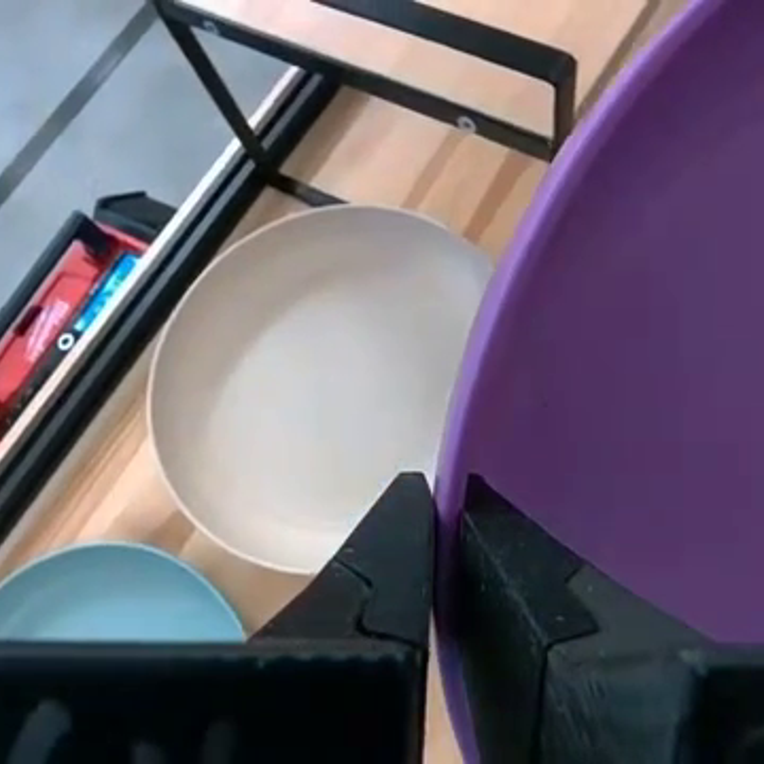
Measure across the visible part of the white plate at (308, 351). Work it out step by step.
Physical span ≈ 19.5 cm
Edge pixels: (249, 559), (354, 207)
Span in pixels = √((354 − 249)² + (559 − 207)²) = 367 px
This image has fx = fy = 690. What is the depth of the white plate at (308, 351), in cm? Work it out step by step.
Depth = focal length × physical span ÷ span in pixels = 690 × 19.5 ÷ 367 = 36.7 cm
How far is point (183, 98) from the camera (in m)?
1.718
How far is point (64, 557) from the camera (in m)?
0.352
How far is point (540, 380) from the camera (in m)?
0.109
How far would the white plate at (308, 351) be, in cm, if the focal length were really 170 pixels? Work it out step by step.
Depth = focal length × physical span ÷ span in pixels = 170 × 19.5 ÷ 367 = 9.0 cm
